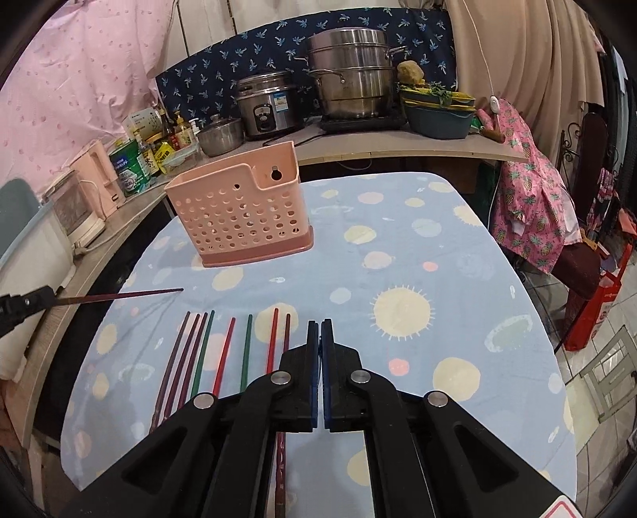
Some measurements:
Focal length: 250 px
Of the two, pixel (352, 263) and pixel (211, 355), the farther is pixel (352, 263).
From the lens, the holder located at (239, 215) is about 313 millimetres away.
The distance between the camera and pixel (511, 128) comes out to 592 millimetres.
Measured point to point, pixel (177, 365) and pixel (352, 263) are 259 millimetres apart.
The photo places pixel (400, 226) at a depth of 359 millimetres.
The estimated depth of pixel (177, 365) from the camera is 247 millimetres.
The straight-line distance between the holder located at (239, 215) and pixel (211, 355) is 182 millimetres.
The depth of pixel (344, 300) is 279 millimetres.
